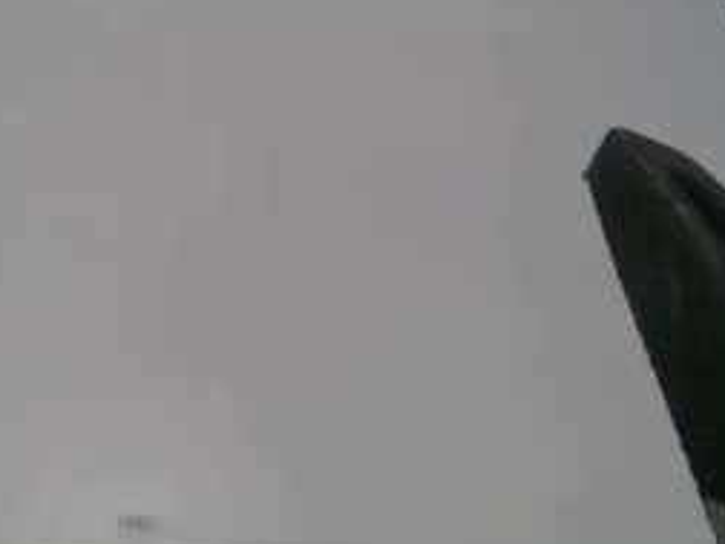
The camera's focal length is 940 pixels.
**How far is the surface at column 516, row 522 located from the surface at column 61, row 427?**
That's roughly 12.2 cm.

**How far is the surface at column 542, row 292 located from the surface at column 504, row 61?**
That's roughly 12.4 cm.

**How far is the surface at column 145, row 67 located from the surface at column 691, row 50?**
That's roughly 23.3 cm.

**Tell me how far into the scene the surface at column 542, row 292 sits, measured from the camera.**
31.8 cm from the camera.

**From where this photo was taken, how far away is the surface at column 145, row 67?**
Looks like 35.7 cm.

